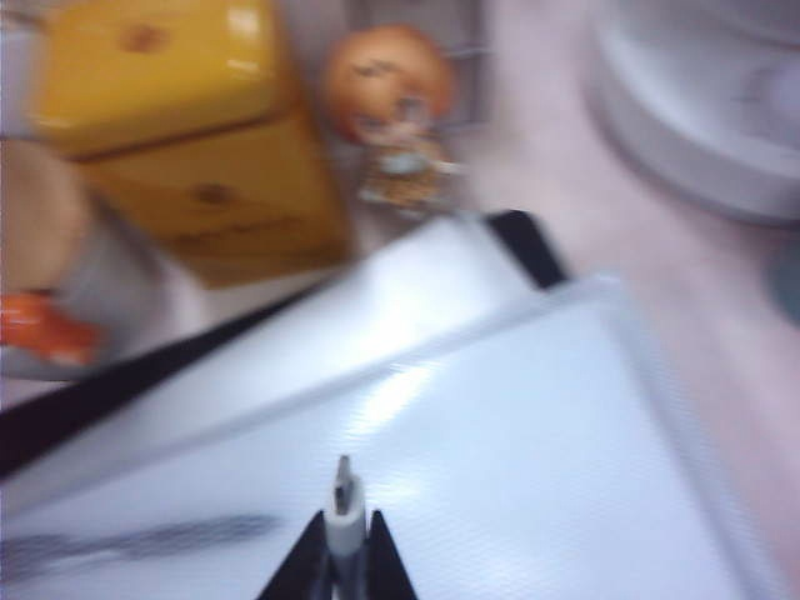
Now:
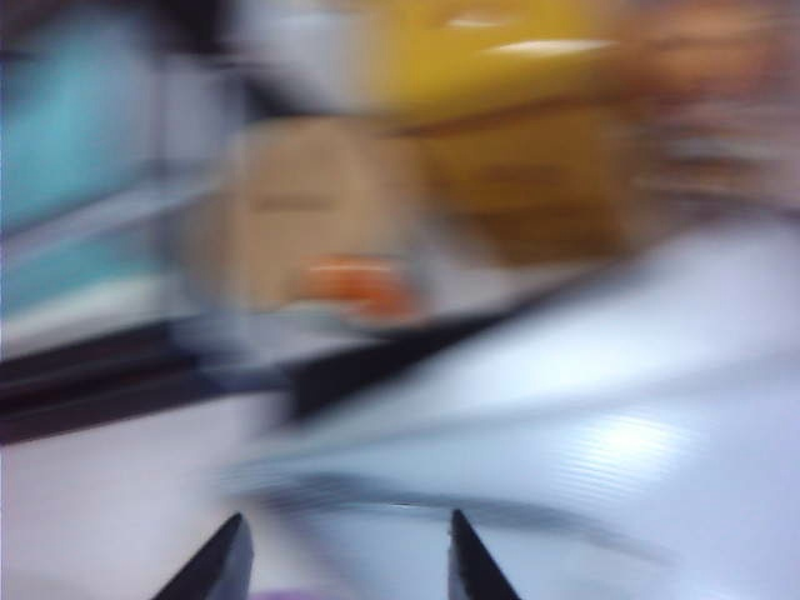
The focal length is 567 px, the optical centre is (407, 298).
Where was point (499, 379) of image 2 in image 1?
[227, 397]
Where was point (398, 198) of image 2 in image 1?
[92, 222]
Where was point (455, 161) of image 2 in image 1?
[140, 182]
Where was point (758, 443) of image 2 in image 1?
[450, 417]
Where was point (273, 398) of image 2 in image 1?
out of view
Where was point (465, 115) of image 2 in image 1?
[134, 136]
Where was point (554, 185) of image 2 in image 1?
[254, 202]
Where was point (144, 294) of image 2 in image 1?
out of view
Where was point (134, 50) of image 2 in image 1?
out of view
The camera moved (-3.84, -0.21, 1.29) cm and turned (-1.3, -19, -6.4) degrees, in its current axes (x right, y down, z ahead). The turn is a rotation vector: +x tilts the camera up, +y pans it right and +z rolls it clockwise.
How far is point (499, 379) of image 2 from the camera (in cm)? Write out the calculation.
Same point in image 1: (227, 397)
Lens distortion: small
With the camera's turn undone = (227, 397) rotated by (1.3, 19, 6.4) degrees = (412, 370)
Shift in x = 412 − 499 = -87 px
Pixels from centre = 412 − 407 = 5 px
Depth = (focal length × move right − pixels from centre × move ahead) / shift = (567 × (-3.84) − 5 × 1.29) / (-87) = (-2177.28 − 6.45) / (-87) = -2183.73 / (-87) = 25.1 cm
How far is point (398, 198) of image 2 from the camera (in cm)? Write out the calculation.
Same point in image 1: (92, 222)
Lens distortion: small
With the camera's turn undone = (92, 222) rotated by (1.3, 19, 6.4) degrees = (315, 197)
Shift in x = 315 − 398 = -83 px
Pixels from centre = 315 − 407 = -92 px
Depth = (focal length × move right − pixels from centre × move ahead) / shift = (567 × (-3.84) − (-92) × 1.29) / (-83) = (-2177.28 − (-118.68)) / (-83) = -2058.6 / (-83) = 24.8 cm
